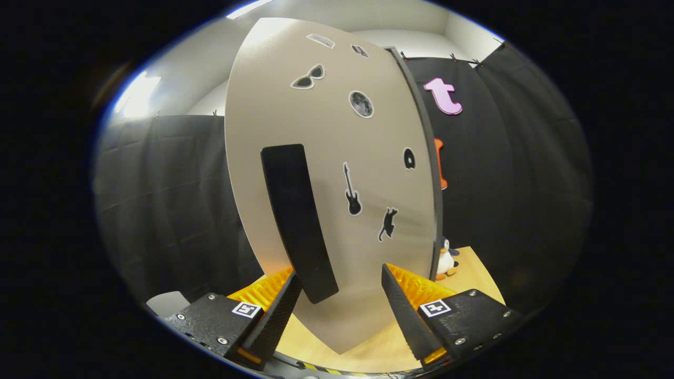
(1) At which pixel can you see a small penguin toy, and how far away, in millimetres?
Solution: [446, 259], 564mm
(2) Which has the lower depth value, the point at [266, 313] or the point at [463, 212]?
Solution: The point at [266, 313].
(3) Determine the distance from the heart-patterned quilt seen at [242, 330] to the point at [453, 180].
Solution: I'd need a view that shows the heart-patterned quilt, and this one doesn't.
